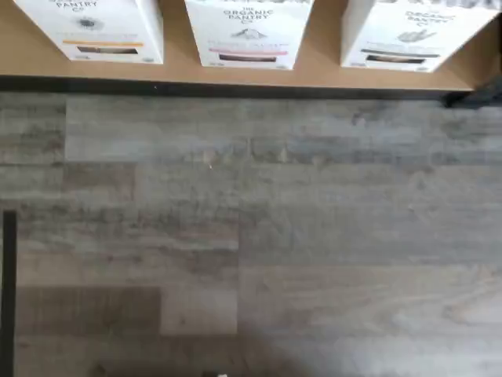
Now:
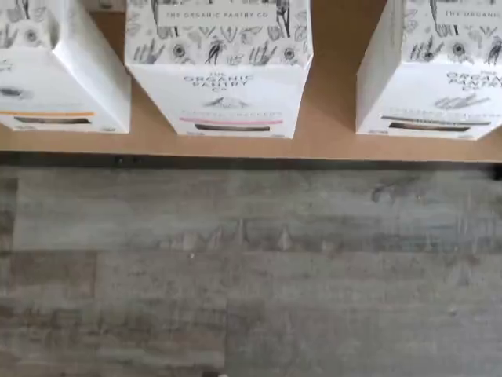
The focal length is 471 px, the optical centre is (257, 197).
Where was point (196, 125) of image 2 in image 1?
[220, 55]
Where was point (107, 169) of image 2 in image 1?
[140, 97]
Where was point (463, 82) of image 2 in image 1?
[417, 19]
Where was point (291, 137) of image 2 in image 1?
[291, 68]
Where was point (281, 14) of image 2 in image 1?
out of view
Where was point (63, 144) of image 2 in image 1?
[111, 72]
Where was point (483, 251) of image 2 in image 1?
[435, 163]
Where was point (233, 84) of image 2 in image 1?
[257, 17]
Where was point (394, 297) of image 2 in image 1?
[368, 198]
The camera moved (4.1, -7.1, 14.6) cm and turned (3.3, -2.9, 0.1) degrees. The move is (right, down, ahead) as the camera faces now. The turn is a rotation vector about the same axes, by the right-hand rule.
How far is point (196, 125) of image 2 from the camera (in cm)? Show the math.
In image 1: (220, 55)
Lens distortion: small
Corrected for the turn = (220, 55) rotated by (-3.3, 2.9, -0.1) degrees = (244, 85)
Parallax in x = 244 - 196 = 48 px
Pixels from centre = 244 - 257 = -13 px
Depth = (focal length * move right - pixels from centre * move ahead) / parallax = (471 * 4.1 - (-13) * 14.6) / 48 = (1931.1 - (-189.8)) / 48 = 2120.9 / 48 = 44.2 cm
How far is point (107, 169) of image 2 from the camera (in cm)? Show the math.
In image 1: (140, 97)
Lens distortion: small
Corrected for the turn = (140, 97) rotated by (-3.3, 2.9, -0.1) degrees = (166, 126)
Parallax in x = 166 - 107 = 59 px
Pixels from centre = 166 - 257 = -91 px
Depth = (focal length * move right - pixels from centre * move ahead) / parallax = (471 * 4.1 - (-91) * 14.6) / 59 = (1931.1 - (-1328.6)) / 59 = 3259.7 / 59 = 55.2 cm
